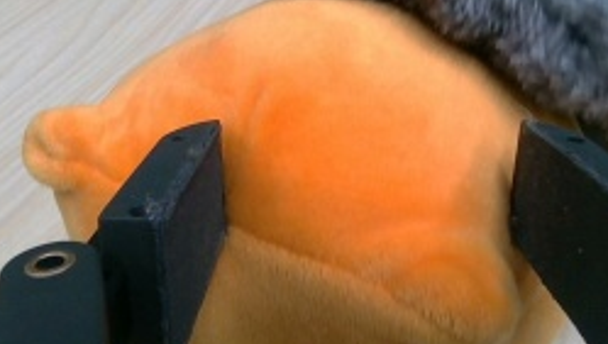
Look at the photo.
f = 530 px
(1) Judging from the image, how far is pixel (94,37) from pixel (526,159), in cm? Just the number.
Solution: 27.1
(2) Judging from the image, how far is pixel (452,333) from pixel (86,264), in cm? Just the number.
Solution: 6.4
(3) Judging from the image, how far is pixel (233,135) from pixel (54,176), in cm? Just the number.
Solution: 3.5
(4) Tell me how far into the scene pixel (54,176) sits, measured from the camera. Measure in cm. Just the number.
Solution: 10.1
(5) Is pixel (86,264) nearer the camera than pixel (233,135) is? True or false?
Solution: true
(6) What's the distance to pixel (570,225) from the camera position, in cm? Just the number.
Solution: 8.0
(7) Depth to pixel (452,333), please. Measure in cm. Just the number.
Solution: 9.6
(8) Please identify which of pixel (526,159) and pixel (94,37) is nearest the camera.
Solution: pixel (526,159)
